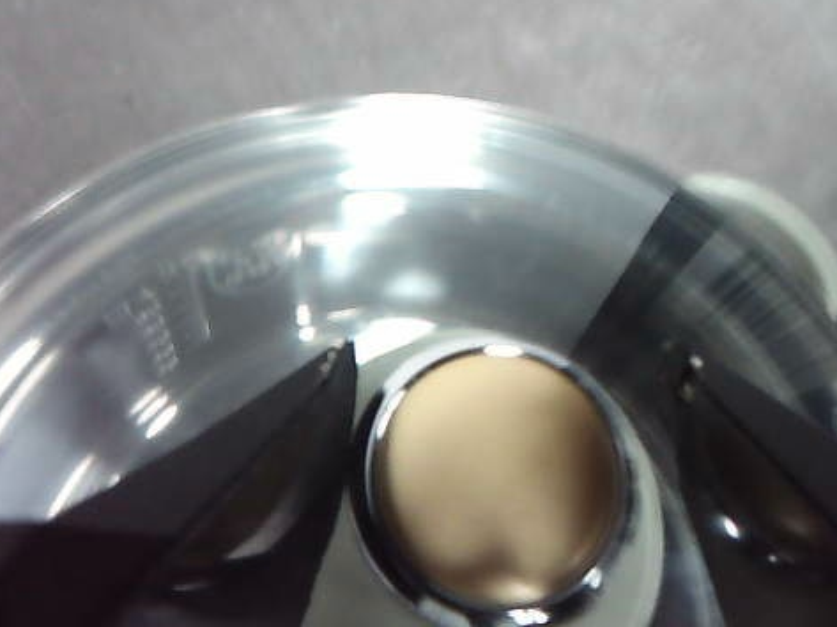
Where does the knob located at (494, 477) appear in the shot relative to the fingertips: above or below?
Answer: below
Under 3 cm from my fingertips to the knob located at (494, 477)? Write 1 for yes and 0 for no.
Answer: 1
